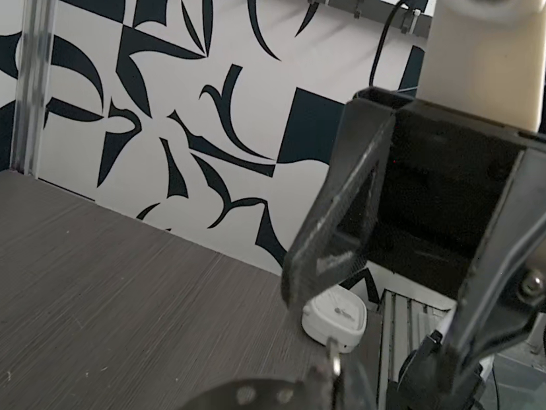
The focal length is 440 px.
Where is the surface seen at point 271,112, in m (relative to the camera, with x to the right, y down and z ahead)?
(0.001, -0.155, 0.770)

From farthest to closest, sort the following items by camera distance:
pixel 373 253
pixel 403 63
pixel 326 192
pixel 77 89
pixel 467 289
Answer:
1. pixel 77 89
2. pixel 403 63
3. pixel 373 253
4. pixel 326 192
5. pixel 467 289

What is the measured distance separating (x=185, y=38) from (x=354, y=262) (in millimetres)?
678

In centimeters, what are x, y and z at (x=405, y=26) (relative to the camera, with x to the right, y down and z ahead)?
(20.7, -25.9, 63.8)

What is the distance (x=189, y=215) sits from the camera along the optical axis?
885mm

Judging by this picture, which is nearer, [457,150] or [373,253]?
[457,150]

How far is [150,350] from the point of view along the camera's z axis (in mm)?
598

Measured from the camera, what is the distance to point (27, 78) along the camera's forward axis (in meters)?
0.850

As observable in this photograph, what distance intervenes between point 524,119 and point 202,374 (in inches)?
20.01

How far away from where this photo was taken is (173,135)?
836mm

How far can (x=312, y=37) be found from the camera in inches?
27.75

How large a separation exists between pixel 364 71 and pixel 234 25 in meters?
0.232

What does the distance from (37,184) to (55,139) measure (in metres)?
0.094

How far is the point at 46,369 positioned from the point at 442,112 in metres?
0.528

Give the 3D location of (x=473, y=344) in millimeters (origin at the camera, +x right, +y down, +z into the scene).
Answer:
(57, 36, 124)

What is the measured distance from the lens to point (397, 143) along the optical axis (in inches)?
6.82

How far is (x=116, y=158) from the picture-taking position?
886mm

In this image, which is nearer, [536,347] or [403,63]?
[403,63]

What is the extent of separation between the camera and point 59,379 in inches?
21.33

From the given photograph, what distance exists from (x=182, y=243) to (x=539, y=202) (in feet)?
2.348

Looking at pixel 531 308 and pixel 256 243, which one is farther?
pixel 256 243

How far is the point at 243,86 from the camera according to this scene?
0.767m

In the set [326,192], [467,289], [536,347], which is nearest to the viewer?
[467,289]
